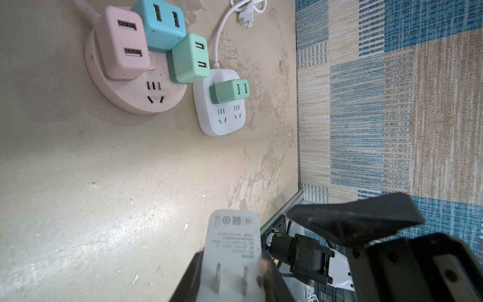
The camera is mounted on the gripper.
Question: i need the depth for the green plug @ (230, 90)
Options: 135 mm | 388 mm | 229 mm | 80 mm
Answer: 229 mm

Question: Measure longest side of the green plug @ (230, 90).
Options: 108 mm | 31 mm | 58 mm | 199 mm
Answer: 58 mm

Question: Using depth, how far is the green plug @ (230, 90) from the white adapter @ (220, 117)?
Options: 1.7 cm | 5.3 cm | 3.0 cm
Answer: 5.3 cm

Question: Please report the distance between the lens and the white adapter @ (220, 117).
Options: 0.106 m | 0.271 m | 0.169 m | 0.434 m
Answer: 0.271 m

